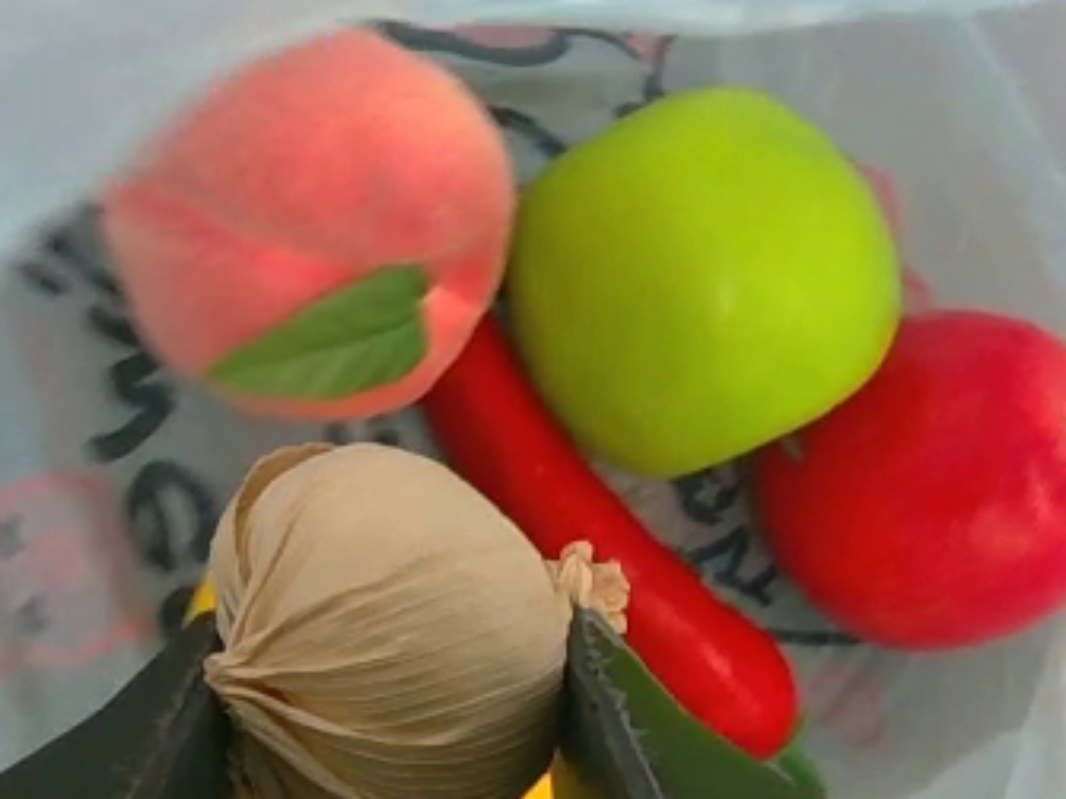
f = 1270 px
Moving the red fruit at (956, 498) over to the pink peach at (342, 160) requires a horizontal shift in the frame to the left.
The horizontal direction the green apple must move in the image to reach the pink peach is left.
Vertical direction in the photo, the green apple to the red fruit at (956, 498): down.
